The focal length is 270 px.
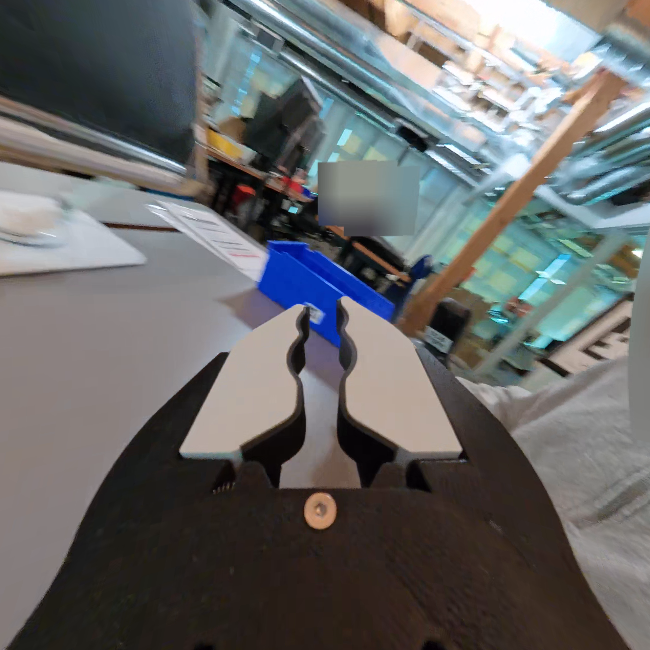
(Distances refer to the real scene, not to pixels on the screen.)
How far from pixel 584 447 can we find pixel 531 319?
159.39 inches

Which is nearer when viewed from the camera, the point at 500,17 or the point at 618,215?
the point at 500,17

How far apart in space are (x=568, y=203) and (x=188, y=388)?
490.2 cm

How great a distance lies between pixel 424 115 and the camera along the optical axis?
4.546 metres

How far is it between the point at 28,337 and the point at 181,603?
12.16 inches

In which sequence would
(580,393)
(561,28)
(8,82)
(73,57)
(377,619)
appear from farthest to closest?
(561,28)
(580,393)
(73,57)
(8,82)
(377,619)

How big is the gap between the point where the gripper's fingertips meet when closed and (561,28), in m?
3.005

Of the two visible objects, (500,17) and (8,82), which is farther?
(500,17)

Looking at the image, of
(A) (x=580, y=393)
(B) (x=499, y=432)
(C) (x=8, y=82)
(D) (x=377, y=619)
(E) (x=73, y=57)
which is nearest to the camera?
(D) (x=377, y=619)

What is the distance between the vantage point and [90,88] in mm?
255

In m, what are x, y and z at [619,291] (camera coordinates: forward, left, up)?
(3.887, -4.200, 0.470)

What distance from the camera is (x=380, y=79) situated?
448.1 cm

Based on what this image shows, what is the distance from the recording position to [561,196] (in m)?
3.362

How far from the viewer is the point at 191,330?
35.9cm

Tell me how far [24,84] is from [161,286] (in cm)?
22.9

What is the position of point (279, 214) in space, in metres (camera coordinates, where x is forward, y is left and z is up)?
(4.594, 0.761, 1.862)

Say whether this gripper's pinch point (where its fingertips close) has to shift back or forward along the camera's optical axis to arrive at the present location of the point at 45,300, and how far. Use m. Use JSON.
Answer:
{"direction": "forward", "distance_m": 0.130}

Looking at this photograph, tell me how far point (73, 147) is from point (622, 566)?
0.581m

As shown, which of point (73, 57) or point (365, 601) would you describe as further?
point (73, 57)

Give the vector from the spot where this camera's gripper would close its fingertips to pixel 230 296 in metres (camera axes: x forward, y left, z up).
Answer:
(0.343, 0.167, 0.041)

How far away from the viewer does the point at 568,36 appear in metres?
1.828

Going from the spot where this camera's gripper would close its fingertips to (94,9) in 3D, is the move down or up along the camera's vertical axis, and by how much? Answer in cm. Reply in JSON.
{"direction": "up", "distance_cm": 27.7}

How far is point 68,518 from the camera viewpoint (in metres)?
0.165

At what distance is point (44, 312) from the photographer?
10.36 inches

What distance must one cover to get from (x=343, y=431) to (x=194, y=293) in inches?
16.68

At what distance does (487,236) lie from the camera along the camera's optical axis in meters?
2.639

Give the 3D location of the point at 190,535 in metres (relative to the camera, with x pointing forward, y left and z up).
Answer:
(0.047, 0.023, -0.036)
